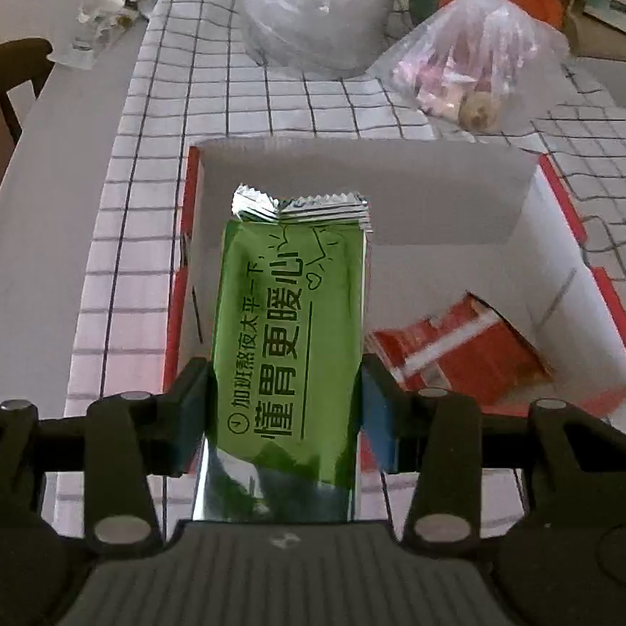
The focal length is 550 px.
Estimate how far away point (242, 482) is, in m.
0.127
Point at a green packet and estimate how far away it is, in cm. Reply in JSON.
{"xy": [287, 333], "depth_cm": 14.5}
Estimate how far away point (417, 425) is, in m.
0.102
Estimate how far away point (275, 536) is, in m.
0.059
